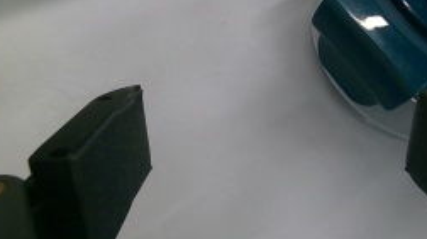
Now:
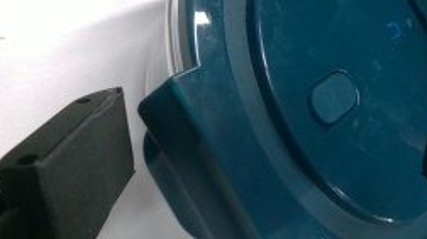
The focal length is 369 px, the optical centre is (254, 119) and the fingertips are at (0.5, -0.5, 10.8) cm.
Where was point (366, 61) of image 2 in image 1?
out of view
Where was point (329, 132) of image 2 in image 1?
out of view
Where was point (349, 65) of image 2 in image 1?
out of view
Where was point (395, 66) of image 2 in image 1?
out of view
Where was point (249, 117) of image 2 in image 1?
[383, 10]
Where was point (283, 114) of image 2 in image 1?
[411, 7]
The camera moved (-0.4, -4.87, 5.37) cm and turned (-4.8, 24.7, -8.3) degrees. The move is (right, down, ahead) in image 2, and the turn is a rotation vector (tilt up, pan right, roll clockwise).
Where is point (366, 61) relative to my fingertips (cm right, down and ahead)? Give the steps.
In image 1: out of view, so can't triangulate
Estimated depth ≈ 12.8 cm
Right of the camera = (x - centre x) × depth / focal length = (366 - 254) × 12.8 / 369 = 3.9 cm
Down from the camera = (y - centre y) × depth / focal length = (61 - 119) × 12.8 / 369 = -2.0 cm
Offset = (right, down, depth) - fingertips = (3.9, -2.0, 12.8) - (0.5, -0.5, 10.8) = (3.4, -1.5, 2.0) cm
Between the fingers? no
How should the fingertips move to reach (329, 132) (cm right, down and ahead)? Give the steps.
In image 1: out of view, so can't triangulate
Estimated depth ≈ 10.5 cm
Right of the camera = (x - centre x) × depth / focal length = (329 - 254) × 10.5 / 369 = 2.1 cm
Down from the camera = (y - centre y) × depth / focal length = (132 - 119) × 10.5 / 369 = 0.4 cm
Offset = (right, down, depth) - fingertips = (2.1, 0.4, 10.5) - (0.5, -0.5, 10.8) = (1.6, 0.9, -0.3) cm
Between the fingers? yes
